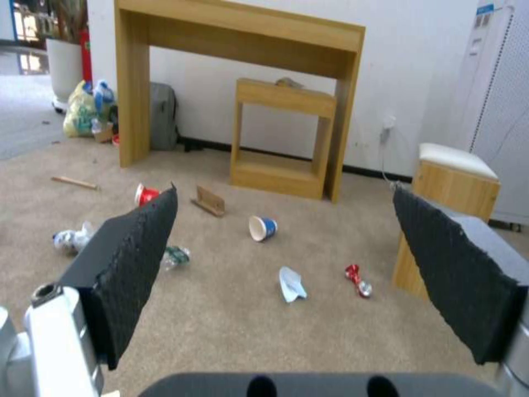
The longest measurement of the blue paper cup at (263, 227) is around 12.5 cm.
